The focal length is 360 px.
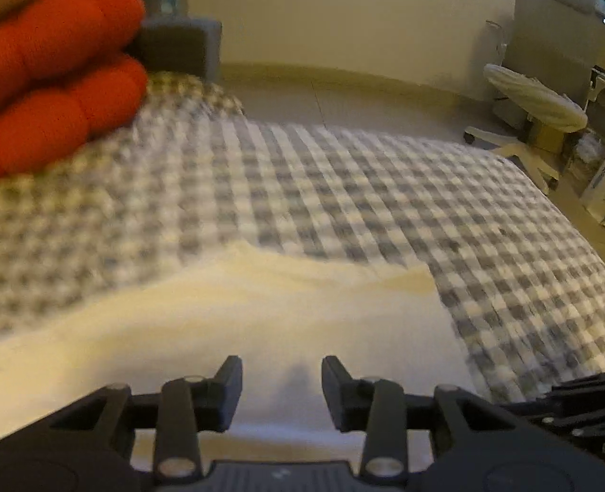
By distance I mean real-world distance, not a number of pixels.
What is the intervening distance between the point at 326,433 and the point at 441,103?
241.1 cm

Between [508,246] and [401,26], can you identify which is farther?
[401,26]

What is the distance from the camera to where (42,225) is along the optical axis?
29.8 cm

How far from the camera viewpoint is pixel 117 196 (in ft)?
1.053

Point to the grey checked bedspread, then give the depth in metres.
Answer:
(332,183), 0.379 metres

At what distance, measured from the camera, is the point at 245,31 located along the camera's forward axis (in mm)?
1825

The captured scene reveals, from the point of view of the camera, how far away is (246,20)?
1.779 metres

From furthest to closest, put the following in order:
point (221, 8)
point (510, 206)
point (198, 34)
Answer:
1. point (221, 8)
2. point (198, 34)
3. point (510, 206)

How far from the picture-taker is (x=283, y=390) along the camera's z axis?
0.192 m

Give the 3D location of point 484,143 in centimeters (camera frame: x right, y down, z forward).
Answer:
(94.2, -54.6, 161.7)

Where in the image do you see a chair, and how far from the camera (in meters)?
(536, 102), 1.105 meters

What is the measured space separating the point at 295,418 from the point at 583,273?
1.276ft

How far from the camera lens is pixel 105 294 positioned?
236 mm

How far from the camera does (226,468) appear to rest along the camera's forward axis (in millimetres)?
52

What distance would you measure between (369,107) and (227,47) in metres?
0.925

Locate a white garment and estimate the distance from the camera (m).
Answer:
(209, 326), 0.216 m

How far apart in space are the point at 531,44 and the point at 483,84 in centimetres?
84.4

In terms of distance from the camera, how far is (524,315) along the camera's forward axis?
0.900 ft

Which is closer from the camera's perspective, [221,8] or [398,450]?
[398,450]

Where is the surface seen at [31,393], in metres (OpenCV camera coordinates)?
(-0.174, 0.091, 0.164)
